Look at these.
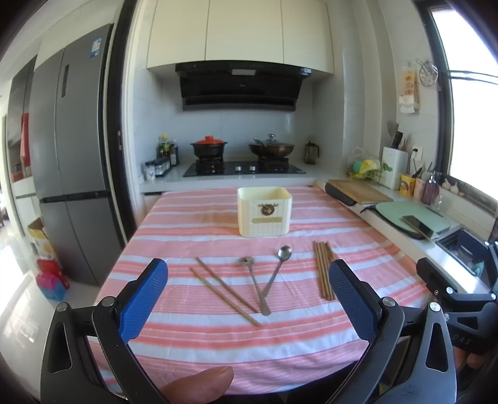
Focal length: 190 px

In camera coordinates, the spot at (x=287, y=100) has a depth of 132.0 cm.
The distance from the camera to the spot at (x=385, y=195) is 75.2 cm.
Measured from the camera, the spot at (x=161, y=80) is 117.8 cm away.
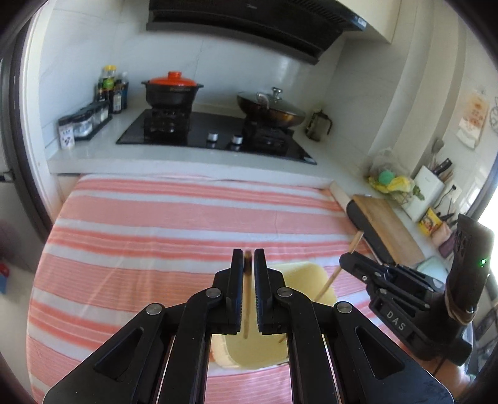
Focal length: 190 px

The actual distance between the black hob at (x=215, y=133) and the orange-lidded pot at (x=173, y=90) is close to 22.9 cm.
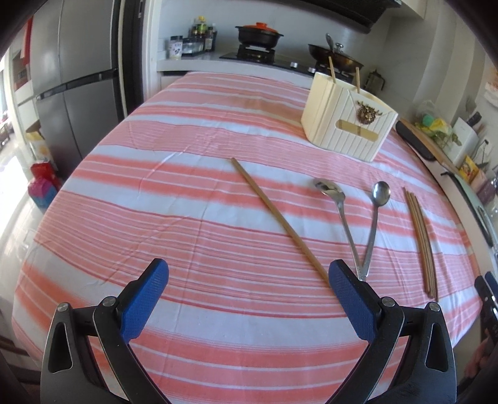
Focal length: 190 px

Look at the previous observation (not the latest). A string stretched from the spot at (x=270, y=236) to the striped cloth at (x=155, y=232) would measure 26.1 cm.
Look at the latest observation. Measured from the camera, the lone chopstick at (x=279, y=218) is 20.0 cm away.
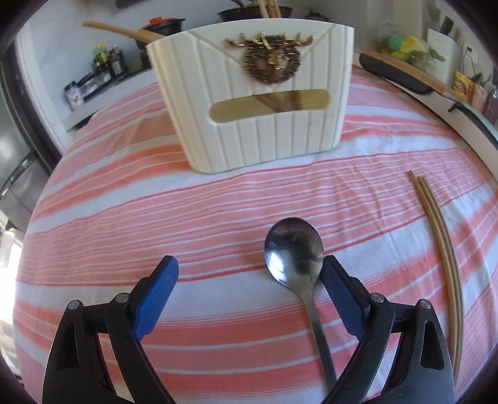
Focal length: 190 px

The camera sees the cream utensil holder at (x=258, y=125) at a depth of 14.0 cm.
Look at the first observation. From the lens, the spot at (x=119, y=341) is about 4.3 cm away.
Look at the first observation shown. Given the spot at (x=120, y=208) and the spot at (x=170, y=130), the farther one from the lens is the spot at (x=170, y=130).
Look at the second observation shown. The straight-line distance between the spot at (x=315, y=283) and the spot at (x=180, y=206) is 34.3 cm.
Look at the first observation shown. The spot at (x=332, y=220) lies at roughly 70.2 cm from the camera.
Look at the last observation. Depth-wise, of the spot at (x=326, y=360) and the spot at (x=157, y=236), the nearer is the spot at (x=326, y=360).
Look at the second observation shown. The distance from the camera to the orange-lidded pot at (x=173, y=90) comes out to 54.8 cm.
